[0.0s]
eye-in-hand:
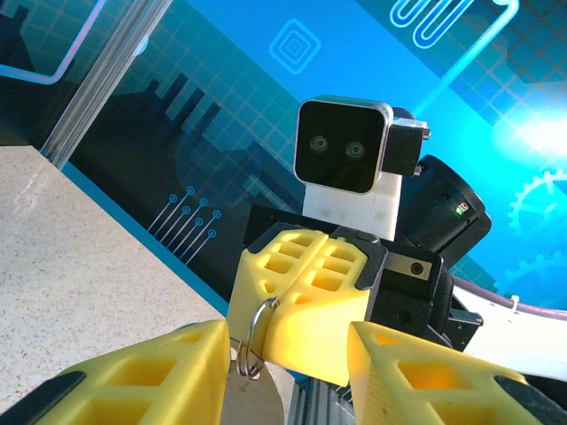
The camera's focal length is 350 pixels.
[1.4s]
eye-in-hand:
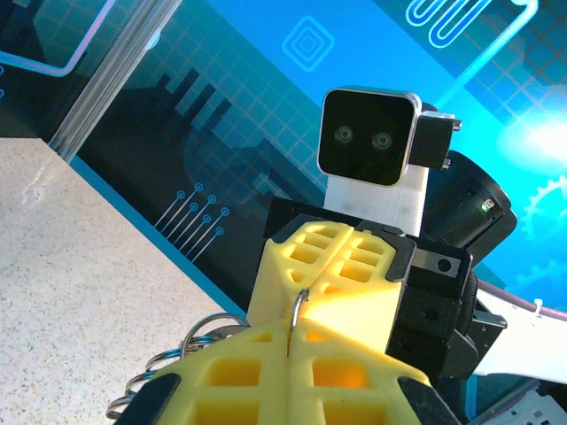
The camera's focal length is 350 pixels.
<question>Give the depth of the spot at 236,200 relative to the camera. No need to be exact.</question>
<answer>roughly 70 centimeters</answer>
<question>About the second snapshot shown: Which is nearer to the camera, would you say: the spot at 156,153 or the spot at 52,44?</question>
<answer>the spot at 52,44</answer>
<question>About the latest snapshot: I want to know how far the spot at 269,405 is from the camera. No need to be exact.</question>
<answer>roughly 6 centimeters</answer>
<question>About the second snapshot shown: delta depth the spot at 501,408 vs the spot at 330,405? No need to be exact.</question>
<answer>roughly 62 centimeters</answer>
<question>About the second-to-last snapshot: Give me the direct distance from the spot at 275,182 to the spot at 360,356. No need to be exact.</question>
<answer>roughly 61 centimeters</answer>
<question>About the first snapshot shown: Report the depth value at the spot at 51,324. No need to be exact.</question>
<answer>roughly 43 centimeters</answer>
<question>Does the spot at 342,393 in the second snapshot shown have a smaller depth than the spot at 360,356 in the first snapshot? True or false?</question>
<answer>true</answer>
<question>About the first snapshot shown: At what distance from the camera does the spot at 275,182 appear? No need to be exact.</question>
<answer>roughly 68 centimeters</answer>
